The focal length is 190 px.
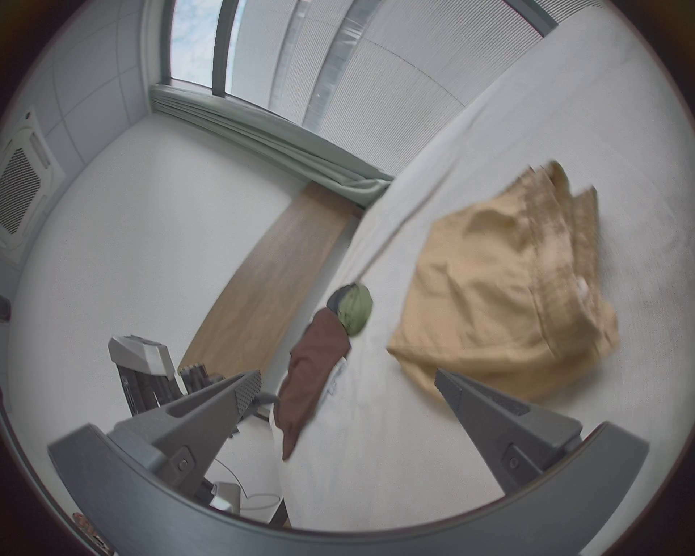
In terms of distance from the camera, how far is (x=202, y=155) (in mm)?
1047

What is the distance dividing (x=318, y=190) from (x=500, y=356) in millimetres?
1403

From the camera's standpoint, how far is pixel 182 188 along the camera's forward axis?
36.91 inches

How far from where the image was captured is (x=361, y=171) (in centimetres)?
110.4

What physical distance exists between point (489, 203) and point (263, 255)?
1.043 metres

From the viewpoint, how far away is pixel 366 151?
1.040 metres

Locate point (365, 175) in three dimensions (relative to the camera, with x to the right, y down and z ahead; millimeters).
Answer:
(121, -667, 1119)

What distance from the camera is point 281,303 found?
952 millimetres

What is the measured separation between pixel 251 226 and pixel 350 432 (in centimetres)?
114.6

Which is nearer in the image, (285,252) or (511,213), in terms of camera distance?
(511,213)

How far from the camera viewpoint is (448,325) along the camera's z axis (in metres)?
0.166

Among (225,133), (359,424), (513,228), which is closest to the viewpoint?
(513,228)

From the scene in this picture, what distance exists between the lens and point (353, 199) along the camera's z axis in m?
1.232

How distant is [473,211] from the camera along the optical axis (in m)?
0.209

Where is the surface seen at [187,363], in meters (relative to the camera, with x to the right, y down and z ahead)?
(-0.774, 0.410, 0.693)

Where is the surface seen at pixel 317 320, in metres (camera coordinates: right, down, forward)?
(-0.092, 0.131, 0.577)

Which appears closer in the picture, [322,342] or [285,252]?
[322,342]

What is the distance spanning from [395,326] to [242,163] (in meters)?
1.521

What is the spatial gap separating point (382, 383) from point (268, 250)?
96.5 centimetres

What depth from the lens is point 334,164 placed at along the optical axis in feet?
3.622

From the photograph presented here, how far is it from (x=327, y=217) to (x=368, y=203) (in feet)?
1.010

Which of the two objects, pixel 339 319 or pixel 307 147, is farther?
pixel 307 147

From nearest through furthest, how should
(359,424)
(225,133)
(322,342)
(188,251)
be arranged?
(359,424) → (322,342) → (188,251) → (225,133)
